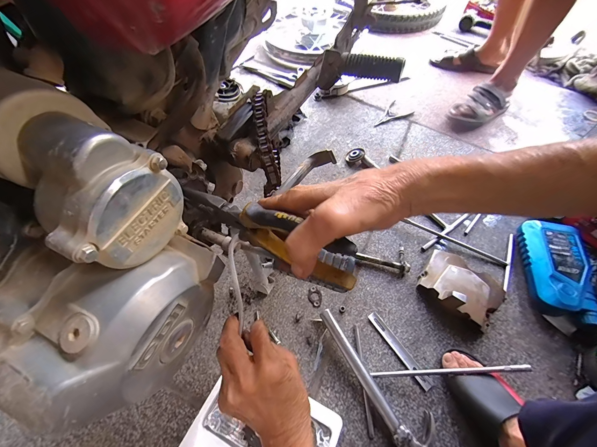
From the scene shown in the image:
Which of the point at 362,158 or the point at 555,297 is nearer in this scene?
the point at 555,297

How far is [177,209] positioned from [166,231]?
19 mm

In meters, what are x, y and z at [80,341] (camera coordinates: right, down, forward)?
(-0.134, 0.073, 0.163)

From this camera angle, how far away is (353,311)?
0.587 m

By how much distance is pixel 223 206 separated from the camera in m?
0.241

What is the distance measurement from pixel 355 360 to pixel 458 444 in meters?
0.221

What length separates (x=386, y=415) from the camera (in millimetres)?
469

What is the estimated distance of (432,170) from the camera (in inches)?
7.22

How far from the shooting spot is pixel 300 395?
0.263 m

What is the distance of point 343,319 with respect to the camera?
57.7 centimetres

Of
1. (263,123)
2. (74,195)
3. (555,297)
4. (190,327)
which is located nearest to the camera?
(74,195)

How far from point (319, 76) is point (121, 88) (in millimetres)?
289

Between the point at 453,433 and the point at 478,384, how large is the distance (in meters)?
0.104

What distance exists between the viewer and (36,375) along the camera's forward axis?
157mm

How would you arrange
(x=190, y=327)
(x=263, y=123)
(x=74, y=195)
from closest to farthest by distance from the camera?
(x=74, y=195), (x=190, y=327), (x=263, y=123)

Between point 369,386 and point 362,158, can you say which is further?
point 362,158

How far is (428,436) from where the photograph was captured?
0.458 meters

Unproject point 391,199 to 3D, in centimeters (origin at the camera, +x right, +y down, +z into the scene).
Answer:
(6.3, -1.6, 18.0)

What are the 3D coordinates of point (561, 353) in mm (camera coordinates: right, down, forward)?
(546, 271, 551)

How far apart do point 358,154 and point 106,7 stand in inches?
28.99

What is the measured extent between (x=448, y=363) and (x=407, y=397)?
10.3 cm

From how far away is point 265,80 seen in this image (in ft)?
3.544
